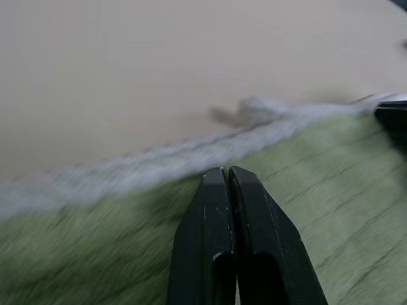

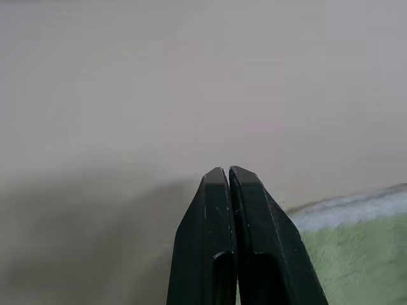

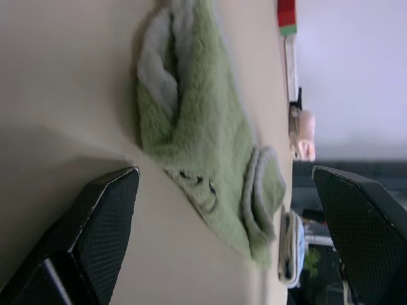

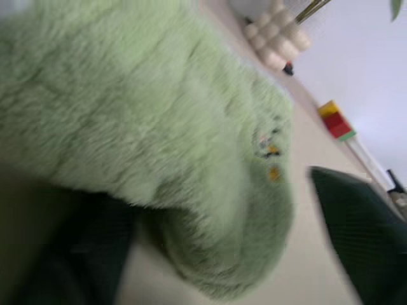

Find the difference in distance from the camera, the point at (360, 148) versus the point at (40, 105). 60.7 centimeters
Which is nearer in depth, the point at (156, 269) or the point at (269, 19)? the point at (156, 269)
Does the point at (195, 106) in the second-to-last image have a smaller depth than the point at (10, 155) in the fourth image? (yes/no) no
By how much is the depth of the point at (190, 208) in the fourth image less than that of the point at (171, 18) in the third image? 3.7 centimeters
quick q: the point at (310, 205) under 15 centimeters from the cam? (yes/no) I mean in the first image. yes
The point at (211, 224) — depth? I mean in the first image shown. 6.3 centimeters
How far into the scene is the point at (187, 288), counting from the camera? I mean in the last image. 8.5 centimeters
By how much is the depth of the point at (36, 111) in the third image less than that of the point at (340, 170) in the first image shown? 5.4 centimeters
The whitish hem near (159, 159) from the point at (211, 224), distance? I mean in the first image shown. 3.9 centimeters
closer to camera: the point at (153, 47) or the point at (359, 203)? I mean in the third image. the point at (359, 203)
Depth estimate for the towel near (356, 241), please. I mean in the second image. 10.1 centimeters
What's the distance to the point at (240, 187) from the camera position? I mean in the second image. 7.5 centimeters
